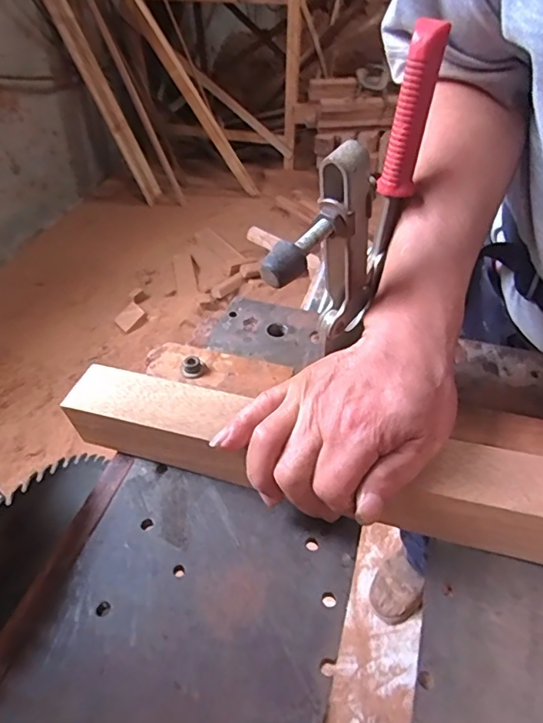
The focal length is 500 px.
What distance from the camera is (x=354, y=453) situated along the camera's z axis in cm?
26.7

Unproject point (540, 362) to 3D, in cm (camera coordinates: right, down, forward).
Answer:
(22.4, 0.1, 41.9)

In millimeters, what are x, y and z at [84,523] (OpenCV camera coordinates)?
(-120, 104, 322)

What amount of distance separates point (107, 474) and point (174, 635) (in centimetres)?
11.9

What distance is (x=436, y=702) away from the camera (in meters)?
0.25

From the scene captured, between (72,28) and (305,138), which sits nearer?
(72,28)

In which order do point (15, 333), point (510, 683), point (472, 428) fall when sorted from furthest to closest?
point (15, 333)
point (472, 428)
point (510, 683)

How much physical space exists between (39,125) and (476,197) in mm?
2072

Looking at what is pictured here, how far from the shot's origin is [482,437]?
1.044 ft

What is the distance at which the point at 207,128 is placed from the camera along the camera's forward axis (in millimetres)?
2187

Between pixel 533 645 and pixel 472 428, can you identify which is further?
pixel 472 428

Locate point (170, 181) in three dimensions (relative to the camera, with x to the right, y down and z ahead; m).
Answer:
(-0.464, -0.832, 2.320)

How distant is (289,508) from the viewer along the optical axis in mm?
328

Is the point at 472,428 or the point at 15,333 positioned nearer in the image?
the point at 472,428

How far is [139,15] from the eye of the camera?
186.7 centimetres

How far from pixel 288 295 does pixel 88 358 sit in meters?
0.71

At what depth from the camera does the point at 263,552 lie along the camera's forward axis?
1.009 ft

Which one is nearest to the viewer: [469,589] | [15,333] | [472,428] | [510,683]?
[510,683]

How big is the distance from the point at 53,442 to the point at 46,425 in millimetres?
60

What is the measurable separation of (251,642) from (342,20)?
2594 millimetres

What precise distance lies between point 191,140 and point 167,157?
0.675 ft

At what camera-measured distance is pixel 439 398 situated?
28.3 cm

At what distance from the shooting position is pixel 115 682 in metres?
0.26
